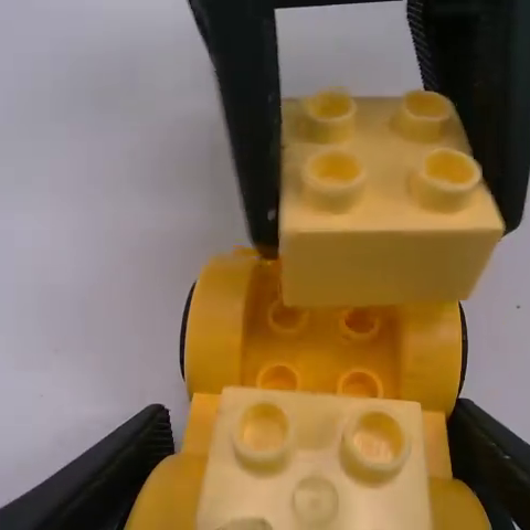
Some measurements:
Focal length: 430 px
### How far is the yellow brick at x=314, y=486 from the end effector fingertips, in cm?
3.6

